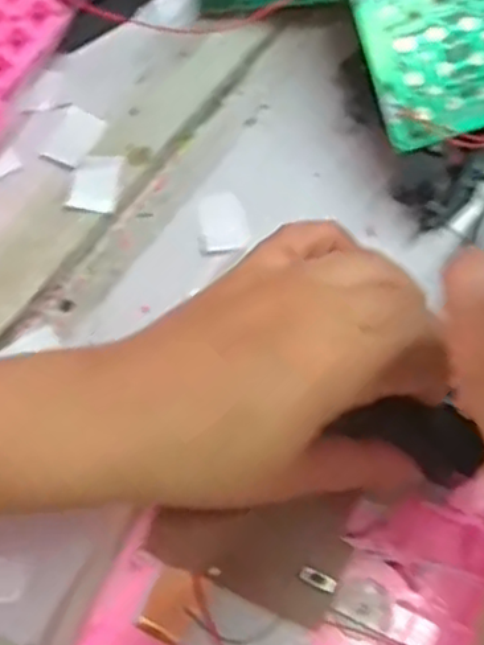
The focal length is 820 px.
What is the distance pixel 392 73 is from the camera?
13.91 inches

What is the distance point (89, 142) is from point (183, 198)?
5.2 cm

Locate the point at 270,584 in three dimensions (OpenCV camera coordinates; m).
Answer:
(0.011, 0.103, 0.319)

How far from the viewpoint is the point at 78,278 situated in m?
0.393

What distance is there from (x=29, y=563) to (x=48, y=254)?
0.139 meters

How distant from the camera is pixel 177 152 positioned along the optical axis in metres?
0.404

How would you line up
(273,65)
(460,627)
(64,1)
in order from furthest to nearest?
(273,65) → (64,1) → (460,627)

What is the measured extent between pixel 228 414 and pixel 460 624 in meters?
0.134

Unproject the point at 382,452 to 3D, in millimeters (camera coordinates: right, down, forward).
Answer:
(52, 48, 299)

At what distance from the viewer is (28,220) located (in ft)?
1.287

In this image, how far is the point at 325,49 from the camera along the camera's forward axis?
1.356ft

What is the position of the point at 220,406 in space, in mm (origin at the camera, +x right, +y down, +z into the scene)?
(-7, 26, 254)

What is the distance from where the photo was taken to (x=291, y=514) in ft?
1.052

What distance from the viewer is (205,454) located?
0.257 m

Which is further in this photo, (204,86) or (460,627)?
(204,86)

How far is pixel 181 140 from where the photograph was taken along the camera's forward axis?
40.5 centimetres

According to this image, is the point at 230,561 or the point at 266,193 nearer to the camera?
the point at 230,561

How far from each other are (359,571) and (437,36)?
9.00 inches

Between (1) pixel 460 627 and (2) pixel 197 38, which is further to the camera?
(2) pixel 197 38

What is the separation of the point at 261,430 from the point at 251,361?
0.022 m

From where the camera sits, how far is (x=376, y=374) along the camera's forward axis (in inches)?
10.34

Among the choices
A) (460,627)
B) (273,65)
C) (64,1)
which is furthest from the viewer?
(273,65)
